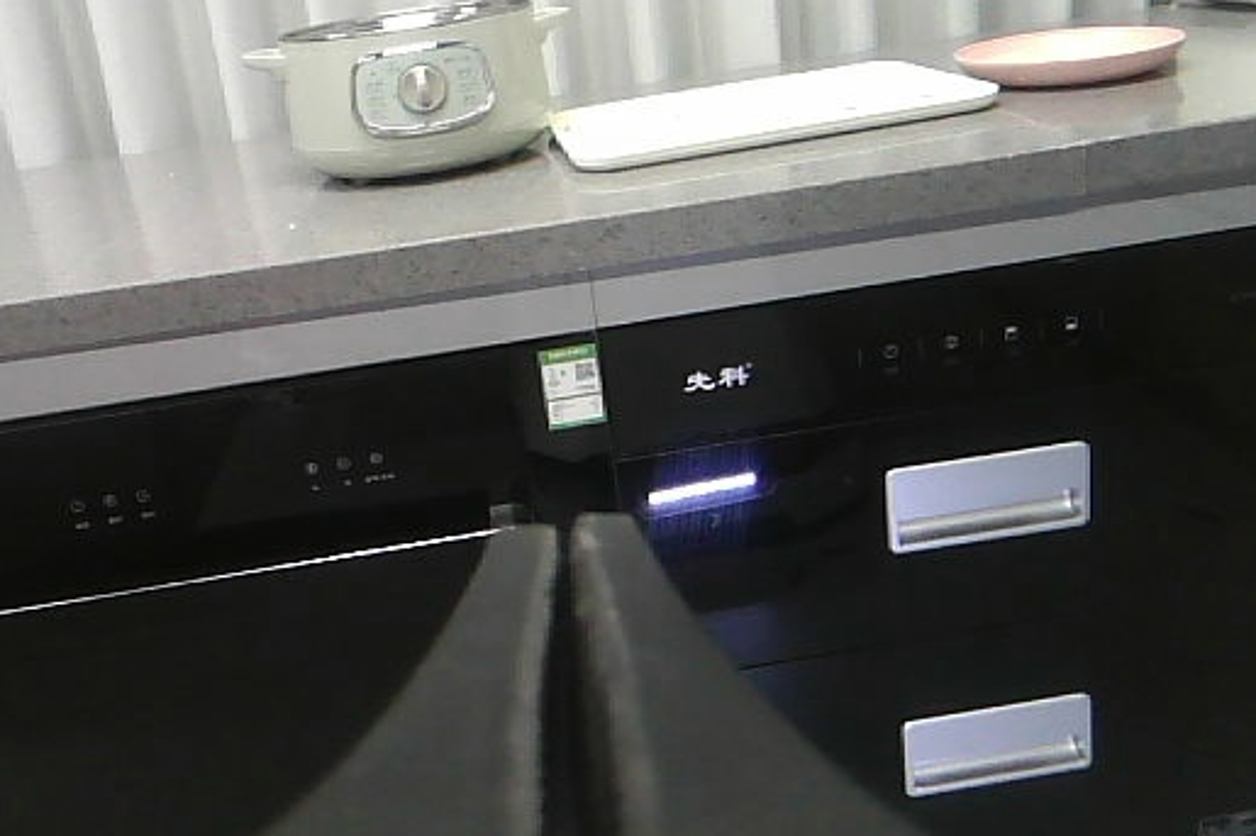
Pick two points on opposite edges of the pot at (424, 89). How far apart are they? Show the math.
Physical span ≈ 23.1 cm
Edges: (288, 112), (545, 69)
Apparent span = √((545 − 288)² + (112 − 69)²) = 261 px
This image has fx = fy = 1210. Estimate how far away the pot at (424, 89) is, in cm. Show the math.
Distance from the camera = focal length × physical span ÷ apparent span = 1210 × 23.1 ÷ 261 = 107.1 cm
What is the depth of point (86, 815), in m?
0.973
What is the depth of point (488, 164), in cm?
108.9
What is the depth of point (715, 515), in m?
0.954
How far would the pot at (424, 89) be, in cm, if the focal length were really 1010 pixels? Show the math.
Distance from the camera = focal length × physical span ÷ apparent span = 1010 × 23.1 ÷ 261 = 89.4 cm
